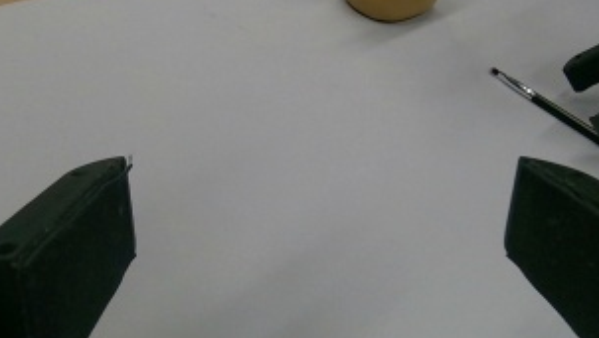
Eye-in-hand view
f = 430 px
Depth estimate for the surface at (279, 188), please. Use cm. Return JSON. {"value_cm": 22.1}
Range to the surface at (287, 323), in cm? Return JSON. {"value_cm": 17.5}
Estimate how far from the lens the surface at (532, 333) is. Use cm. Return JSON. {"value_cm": 18.4}
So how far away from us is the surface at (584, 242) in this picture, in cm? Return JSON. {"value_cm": 7.4}
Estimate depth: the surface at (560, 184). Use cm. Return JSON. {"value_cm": 8.0}
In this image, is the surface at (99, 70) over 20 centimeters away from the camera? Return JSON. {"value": true}
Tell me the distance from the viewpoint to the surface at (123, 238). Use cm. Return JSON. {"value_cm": 8.8}
